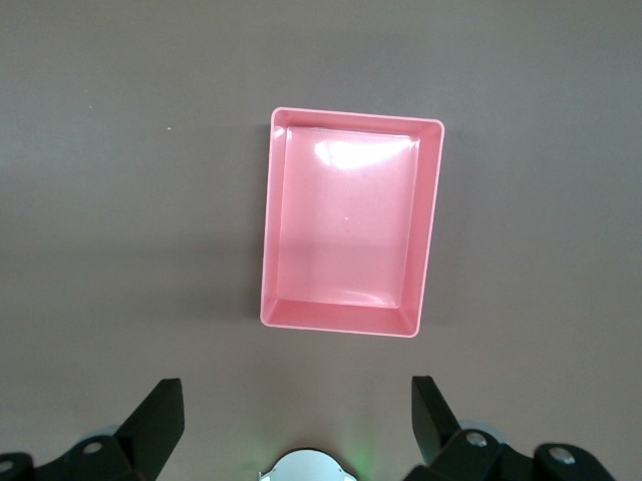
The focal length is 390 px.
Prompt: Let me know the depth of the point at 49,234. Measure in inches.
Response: Roughly 26.4 in.

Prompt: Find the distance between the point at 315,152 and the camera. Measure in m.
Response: Approximately 0.638 m.

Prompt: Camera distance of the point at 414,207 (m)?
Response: Close to 0.639 m.

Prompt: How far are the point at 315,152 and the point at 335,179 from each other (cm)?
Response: My estimate is 5.5 cm.

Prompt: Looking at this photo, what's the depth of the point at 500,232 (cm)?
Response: 65.3 cm or so.

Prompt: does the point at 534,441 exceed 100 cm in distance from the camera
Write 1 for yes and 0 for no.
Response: 0

